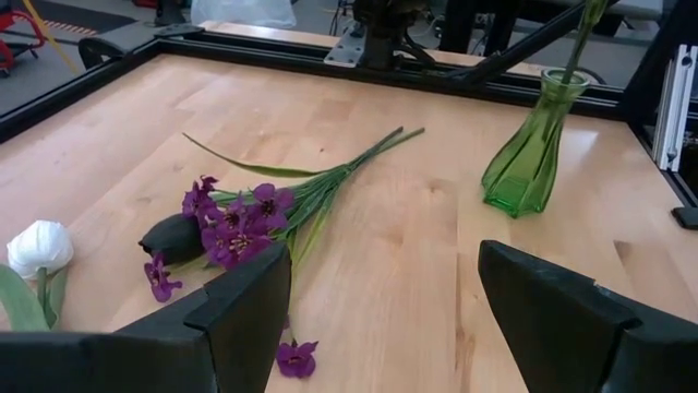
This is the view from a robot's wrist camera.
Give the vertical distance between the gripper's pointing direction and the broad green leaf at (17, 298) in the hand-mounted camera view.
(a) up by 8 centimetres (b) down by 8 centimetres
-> b
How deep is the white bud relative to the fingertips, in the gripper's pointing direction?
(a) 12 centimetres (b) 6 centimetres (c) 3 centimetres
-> a
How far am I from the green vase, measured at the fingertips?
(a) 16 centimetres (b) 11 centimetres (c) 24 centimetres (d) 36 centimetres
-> c
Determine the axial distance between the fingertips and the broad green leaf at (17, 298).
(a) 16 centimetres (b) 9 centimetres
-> b
